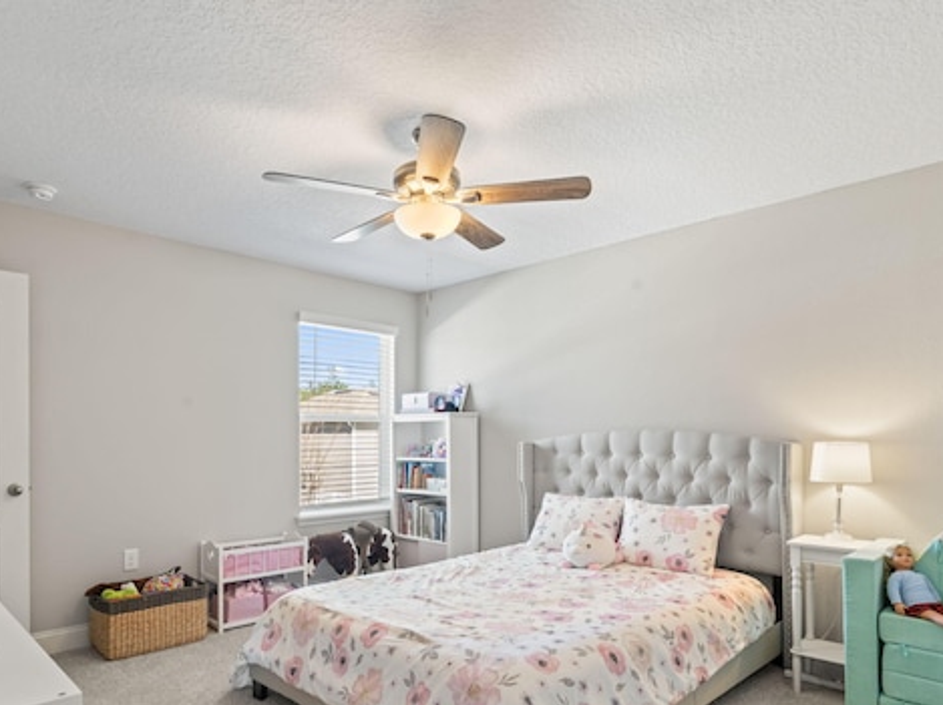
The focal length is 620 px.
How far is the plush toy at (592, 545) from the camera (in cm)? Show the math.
Endpoints: (561, 546), (617, 546)
True span ~ 30.7 cm
Apparent span = 617 - 561 = 56 px
Distance from the camera = focal length * true span / apparent span = 620 * 30.7 / 56 = 339.9 cm
